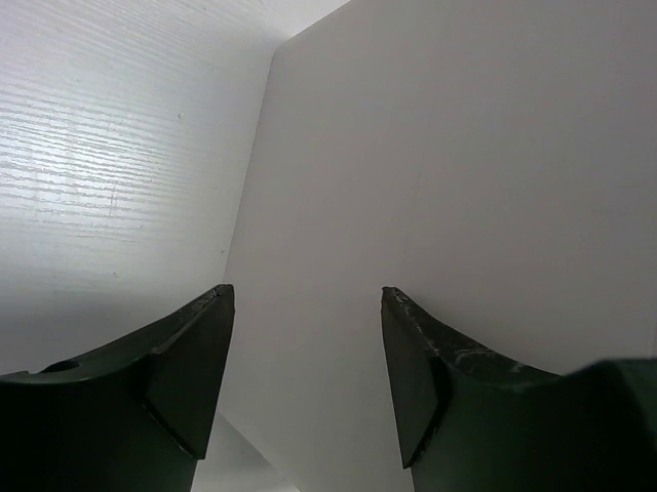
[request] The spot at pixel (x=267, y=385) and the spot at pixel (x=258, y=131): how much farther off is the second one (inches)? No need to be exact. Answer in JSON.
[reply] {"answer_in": 3}
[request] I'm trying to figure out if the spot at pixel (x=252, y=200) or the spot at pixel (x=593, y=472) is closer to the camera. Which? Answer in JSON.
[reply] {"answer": "spot at pixel (x=593, y=472)"}
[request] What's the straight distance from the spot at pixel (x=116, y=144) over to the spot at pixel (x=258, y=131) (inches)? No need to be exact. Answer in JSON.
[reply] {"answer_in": 4}
